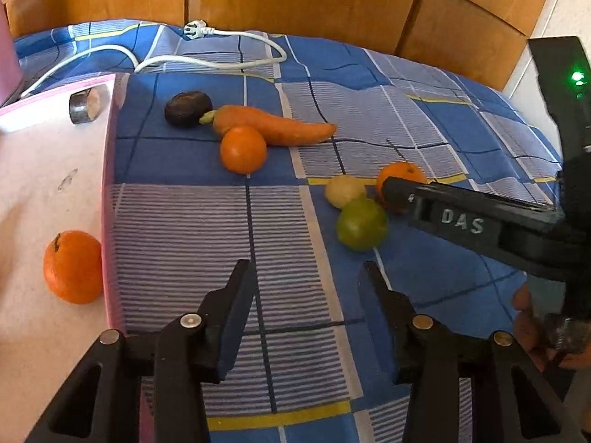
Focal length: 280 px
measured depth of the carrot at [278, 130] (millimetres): 222
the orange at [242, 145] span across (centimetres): 3.4
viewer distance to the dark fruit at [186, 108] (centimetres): 21.7
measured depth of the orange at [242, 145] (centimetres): 19.1
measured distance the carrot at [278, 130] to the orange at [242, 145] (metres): 0.042
